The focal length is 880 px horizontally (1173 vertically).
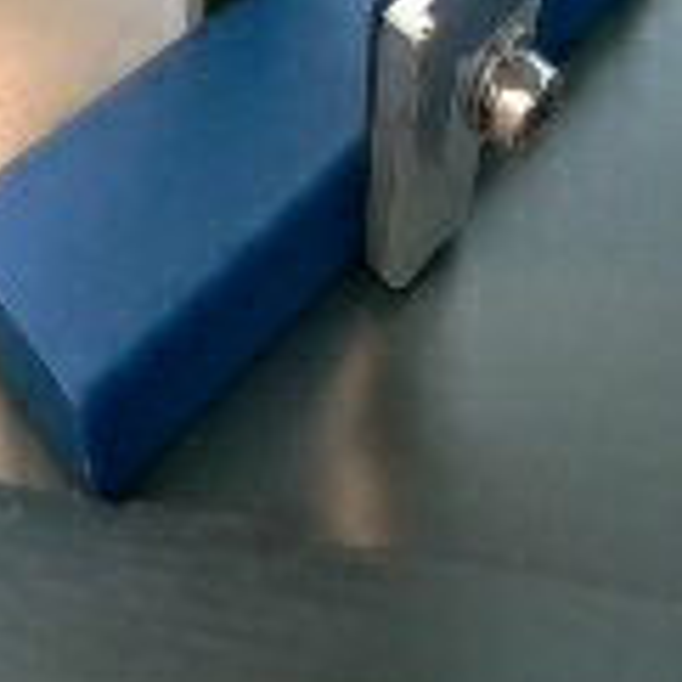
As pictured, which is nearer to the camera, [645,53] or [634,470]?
[634,470]

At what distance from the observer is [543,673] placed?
0.089 meters

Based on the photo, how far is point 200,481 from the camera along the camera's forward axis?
123 mm

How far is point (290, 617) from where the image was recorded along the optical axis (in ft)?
0.297

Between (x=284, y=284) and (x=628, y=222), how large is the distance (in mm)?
64

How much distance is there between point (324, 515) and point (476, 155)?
47mm

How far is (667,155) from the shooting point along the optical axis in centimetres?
16.4

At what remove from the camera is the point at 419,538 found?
0.124 meters

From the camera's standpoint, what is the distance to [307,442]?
128 millimetres

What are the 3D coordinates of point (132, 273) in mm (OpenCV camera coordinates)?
(-28, -7, 115)

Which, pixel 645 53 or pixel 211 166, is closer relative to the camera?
pixel 211 166

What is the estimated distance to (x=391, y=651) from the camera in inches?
3.49

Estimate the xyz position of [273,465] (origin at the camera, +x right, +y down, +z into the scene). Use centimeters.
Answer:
(-1.0, 1.3, 12.6)

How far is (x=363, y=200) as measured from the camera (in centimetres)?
13.6

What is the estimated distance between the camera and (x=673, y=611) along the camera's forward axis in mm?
108

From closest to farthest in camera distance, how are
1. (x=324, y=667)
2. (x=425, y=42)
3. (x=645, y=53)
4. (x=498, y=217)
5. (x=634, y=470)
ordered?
1. (x=324, y=667)
2. (x=425, y=42)
3. (x=634, y=470)
4. (x=498, y=217)
5. (x=645, y=53)

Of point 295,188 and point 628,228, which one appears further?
point 628,228

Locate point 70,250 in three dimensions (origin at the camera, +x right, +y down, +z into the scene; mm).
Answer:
(-36, -9, 116)

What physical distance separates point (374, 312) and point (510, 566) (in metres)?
0.036

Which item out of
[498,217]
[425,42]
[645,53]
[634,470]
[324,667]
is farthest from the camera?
[645,53]

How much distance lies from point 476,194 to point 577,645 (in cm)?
7.3

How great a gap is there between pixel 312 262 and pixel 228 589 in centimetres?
5.0

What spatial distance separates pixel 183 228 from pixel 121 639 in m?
0.050
